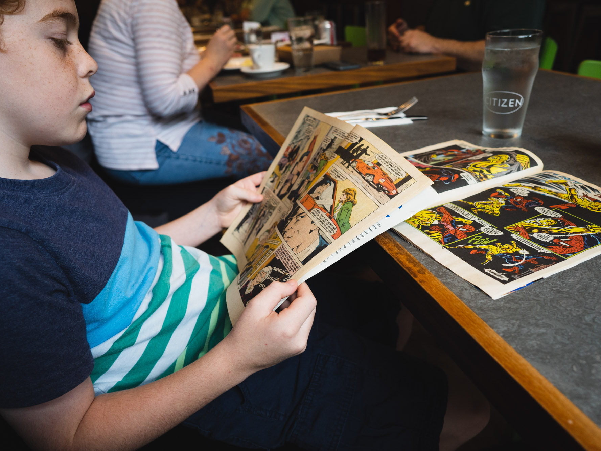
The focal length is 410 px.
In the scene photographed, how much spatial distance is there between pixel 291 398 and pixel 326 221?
26 cm

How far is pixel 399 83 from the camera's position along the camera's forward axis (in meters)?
1.35

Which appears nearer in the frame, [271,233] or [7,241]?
[7,241]

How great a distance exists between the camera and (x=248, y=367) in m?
0.52

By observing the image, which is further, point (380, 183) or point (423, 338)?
point (423, 338)

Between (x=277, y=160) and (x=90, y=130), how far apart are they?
3.27 feet

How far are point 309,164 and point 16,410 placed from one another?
0.49 metres

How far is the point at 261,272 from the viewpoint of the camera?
0.57 metres

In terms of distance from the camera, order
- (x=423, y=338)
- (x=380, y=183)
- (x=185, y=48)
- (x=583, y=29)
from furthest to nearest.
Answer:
(x=583, y=29) > (x=185, y=48) > (x=423, y=338) > (x=380, y=183)

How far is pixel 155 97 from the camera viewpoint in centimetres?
136

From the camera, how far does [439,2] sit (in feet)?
7.14

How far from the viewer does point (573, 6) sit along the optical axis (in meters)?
2.93

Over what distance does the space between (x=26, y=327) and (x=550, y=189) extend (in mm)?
670

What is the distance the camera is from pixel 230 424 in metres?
0.57

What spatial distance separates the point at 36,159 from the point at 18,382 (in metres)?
0.36

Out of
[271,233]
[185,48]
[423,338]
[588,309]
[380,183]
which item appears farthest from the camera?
[185,48]

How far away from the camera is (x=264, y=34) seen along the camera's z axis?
305 cm

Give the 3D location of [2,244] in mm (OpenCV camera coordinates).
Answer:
(-313, 20, 427)

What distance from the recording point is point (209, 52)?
1.56 meters

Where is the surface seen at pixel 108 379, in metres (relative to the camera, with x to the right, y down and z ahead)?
(-0.27, 0.21, 0.57)

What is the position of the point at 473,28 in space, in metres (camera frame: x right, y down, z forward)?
(0.83, -0.95, 1.97)

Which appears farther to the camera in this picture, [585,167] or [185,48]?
[185,48]

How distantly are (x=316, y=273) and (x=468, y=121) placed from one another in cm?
60
